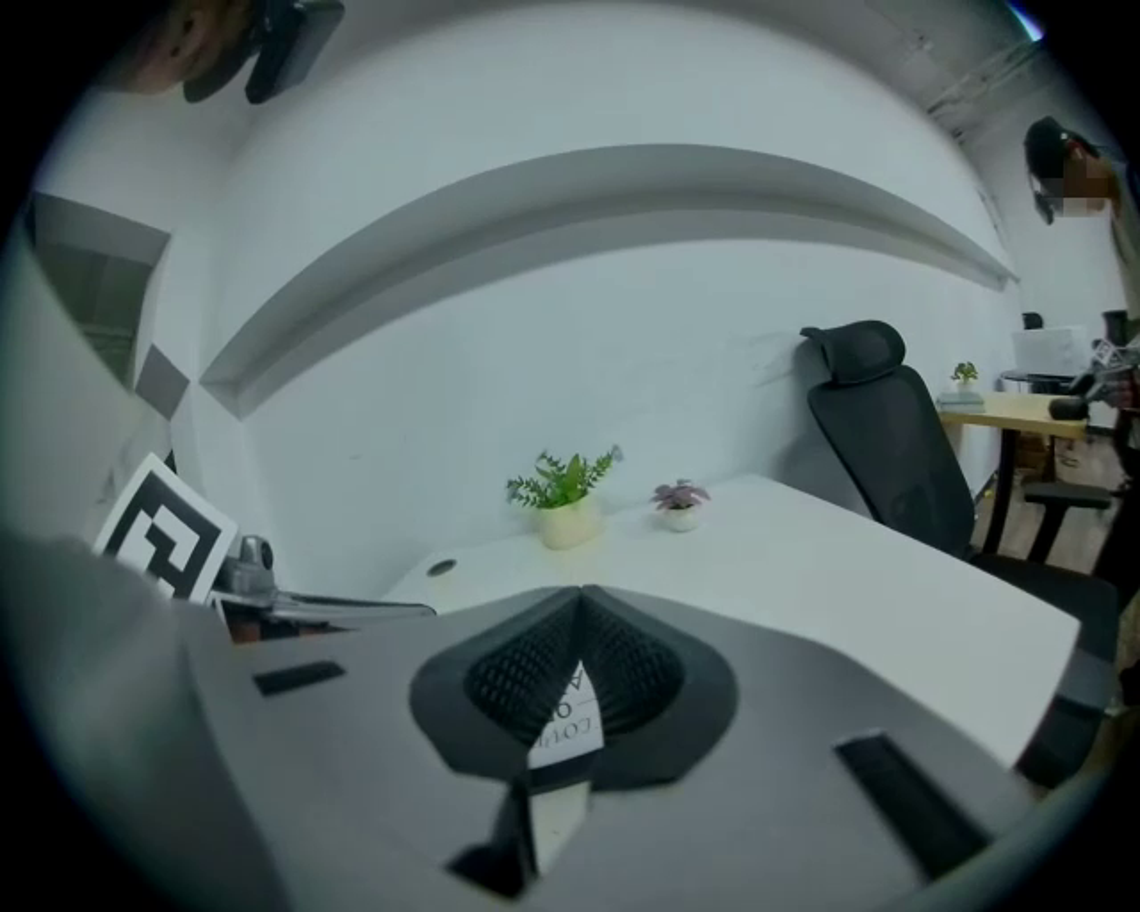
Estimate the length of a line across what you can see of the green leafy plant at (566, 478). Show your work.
Physical span ~ 18.9 cm
Opposite edges: (506, 483), (603, 475)
Span in pixels = sqrt((603 - 506)**2 + (483 - 475)**2) = 97 px
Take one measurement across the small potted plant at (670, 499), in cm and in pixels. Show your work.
Physical span ~ 7.7 cm
Opposite edges: (654, 492), (697, 513)
Span in pixels = sqrt((697 - 654)**2 + (513 - 492)**2) = 48 px
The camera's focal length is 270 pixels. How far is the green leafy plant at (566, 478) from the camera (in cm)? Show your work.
Distance = focal length * physical span / span in pixels = 270 * 18.9 / 97 = 52.6 cm
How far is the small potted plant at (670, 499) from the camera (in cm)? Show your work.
Distance = focal length * physical span / span in pixels = 270 * 7.7 / 48 = 43.3 cm
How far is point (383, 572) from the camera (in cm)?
61.6
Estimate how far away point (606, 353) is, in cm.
55.2
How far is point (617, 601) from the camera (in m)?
0.094
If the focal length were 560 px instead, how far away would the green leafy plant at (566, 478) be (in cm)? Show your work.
Distance = focal length * physical span / span in pixels = 560 * 18.9 / 97 = 109.1 cm
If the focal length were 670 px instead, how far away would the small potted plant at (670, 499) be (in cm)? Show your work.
Distance = focal length * physical span / span in pixels = 670 * 7.7 / 48 = 107.5 cm
